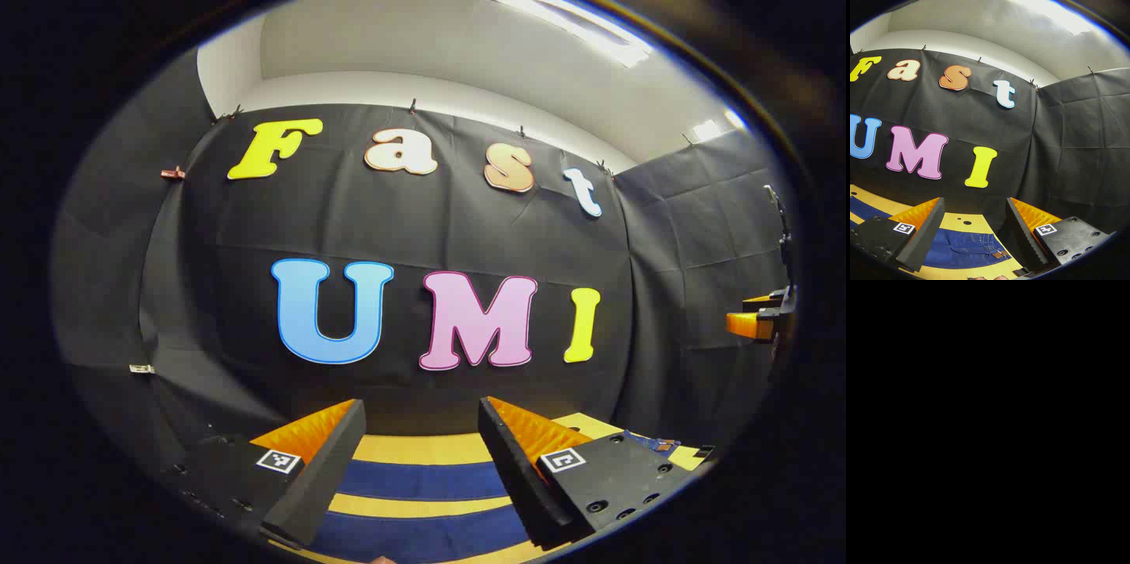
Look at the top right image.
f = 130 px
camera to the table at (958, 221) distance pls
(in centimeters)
About 60.0 cm.

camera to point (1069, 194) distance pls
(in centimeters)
About 56.5 cm.

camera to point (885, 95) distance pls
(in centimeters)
About 55.3 cm.

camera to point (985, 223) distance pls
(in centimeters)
About 63.7 cm.

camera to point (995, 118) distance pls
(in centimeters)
About 84.4 cm.

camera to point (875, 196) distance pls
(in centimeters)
About 49.8 cm.

